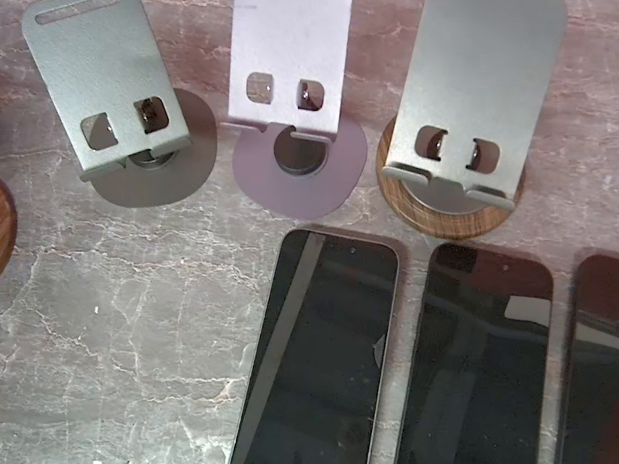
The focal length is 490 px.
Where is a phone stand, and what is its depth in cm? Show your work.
Location: (455, 140)
Edge pixels: (404, 88), (536, 123)
Apparent size = √((536 − 404)² + (123 − 88)²) = 137 px
Real size ≈ 6.7 cm
Distance from the camera = focal length × real size ÷ apparent size = 490 × 6.7 ÷ 137 = 24.0 cm
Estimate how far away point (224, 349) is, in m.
0.276
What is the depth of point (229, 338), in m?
0.279
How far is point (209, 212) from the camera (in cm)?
30.4
